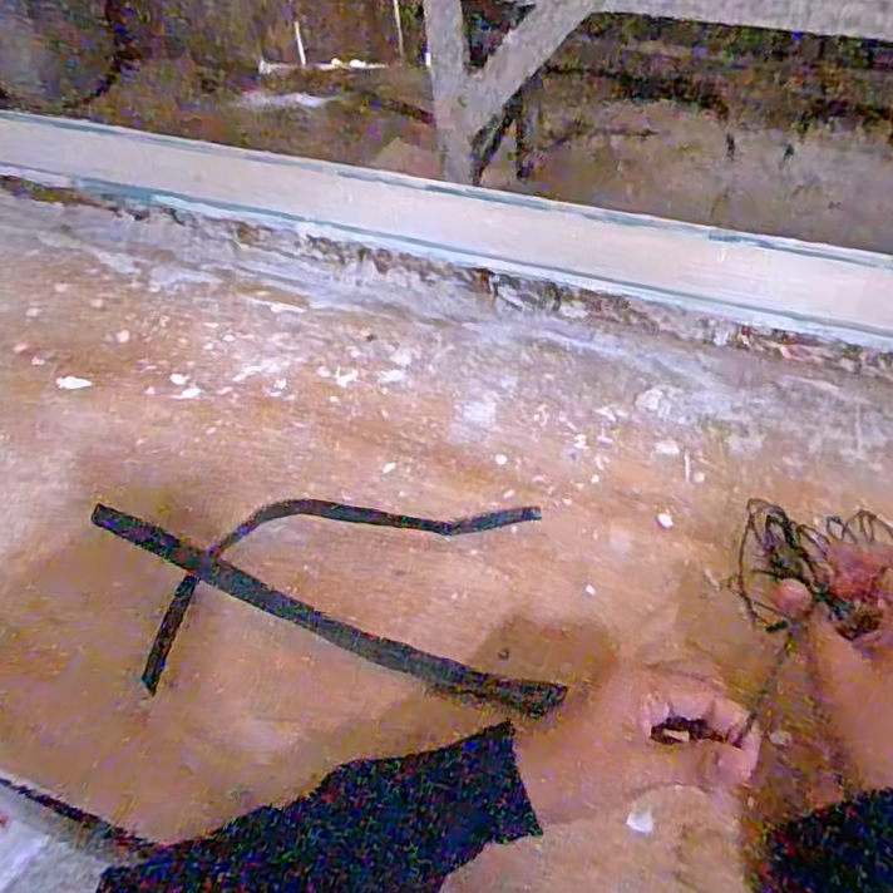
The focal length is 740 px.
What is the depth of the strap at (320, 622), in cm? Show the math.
Edge pixels: (98, 504), (538, 519)
Physical size ≈ 28.7 cm
Size in pixels = sqrt((538 - 98)^2 + (519 - 504)^2) = 440 px
Distance from the camera = focal length * physical size / size in pixels = 740 * 28.7 / 440 = 48.3 cm
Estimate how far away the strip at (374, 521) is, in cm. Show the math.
Edge pixels: (143, 684), (536, 507)
Physical size ≈ 30.5 cm
Size in pixels = sqrt((536 - 143)^2 + (684 - 507)^2) = 431 px
Distance from the camera = focal length * physical size / size in pixels = 740 * 30.5 / 431 = 52.4 cm
